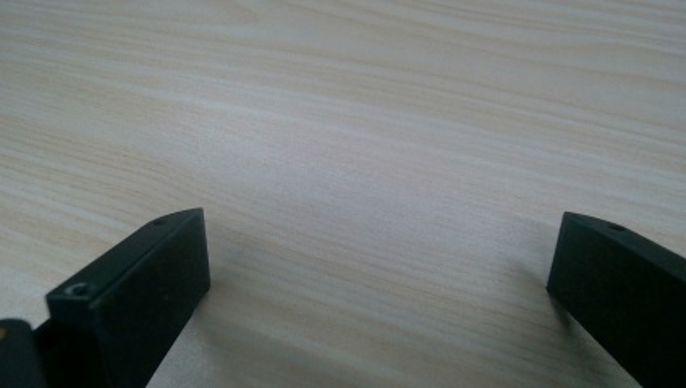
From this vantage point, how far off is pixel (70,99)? Somewhere near 13.0 centimeters.
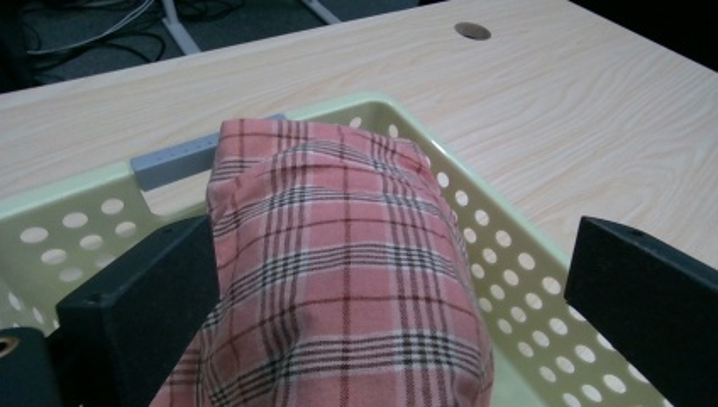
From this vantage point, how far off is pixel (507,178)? Somewhere near 31.4 centimeters.
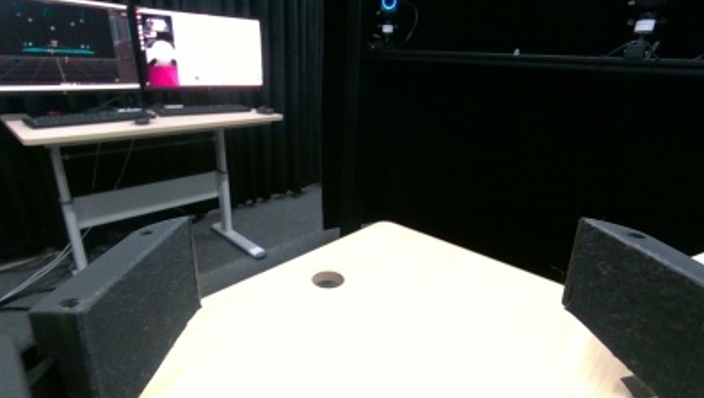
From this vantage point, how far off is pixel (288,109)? Somewhere near 271.3 centimeters.
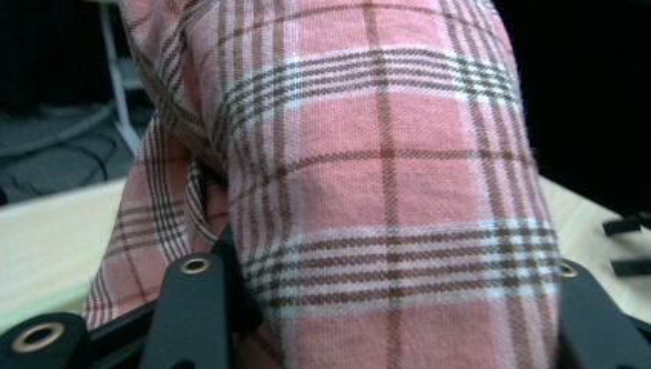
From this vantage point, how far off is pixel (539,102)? Somewhere near 127.9 centimeters.
